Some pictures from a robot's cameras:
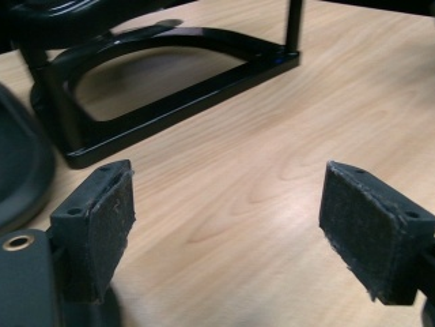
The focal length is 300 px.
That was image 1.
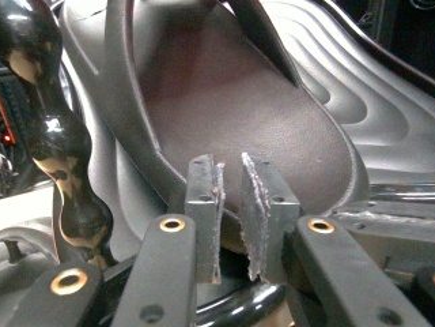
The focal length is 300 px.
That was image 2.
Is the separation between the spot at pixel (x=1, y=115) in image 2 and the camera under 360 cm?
Yes.

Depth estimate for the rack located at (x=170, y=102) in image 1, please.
26 cm.

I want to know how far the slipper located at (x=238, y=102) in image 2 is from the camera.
16 cm.

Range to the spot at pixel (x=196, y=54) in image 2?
17 cm.

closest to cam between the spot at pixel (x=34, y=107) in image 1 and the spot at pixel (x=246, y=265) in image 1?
The spot at pixel (x=246, y=265) in image 1.

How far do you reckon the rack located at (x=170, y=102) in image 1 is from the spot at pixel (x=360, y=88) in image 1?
18 cm.

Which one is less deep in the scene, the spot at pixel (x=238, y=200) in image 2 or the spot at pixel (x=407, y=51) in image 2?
The spot at pixel (x=238, y=200) in image 2.

